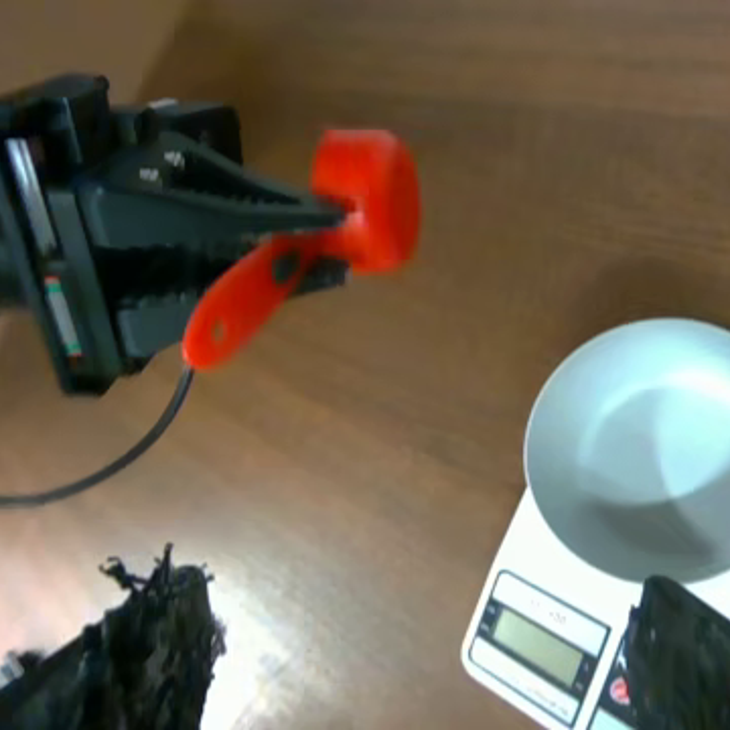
Query: Is the gripper to the left of the orange-red scoop in the image?
Result: Nope
Query: For the gripper to line up with the orange-red scoop, what vertical move in the tool frame is needed? Report lengths in centimetres. Positive means up.
Result: +3.7
Query: Tool tip moves 7.9cm along its heading. Still short of the orange-red scoop afterwards?
Result: Yep
